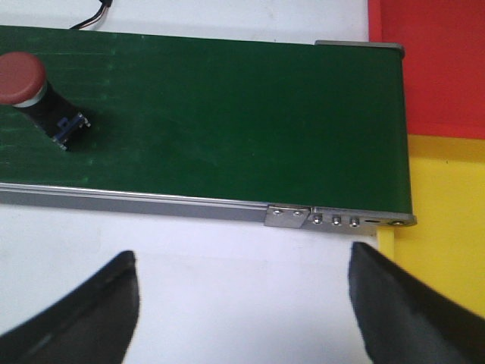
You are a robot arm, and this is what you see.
The gap between the jaw tips and the red tray seen at (x=433, y=61) is about 38.7 cm.
For the fingertips to be even with the yellow tray seen at (x=447, y=220), the arm must advance 21.4 cm.
Laterally, the yellow tray seen at (x=447, y=220) lies away from the gripper tips by 18.7 cm to the right.
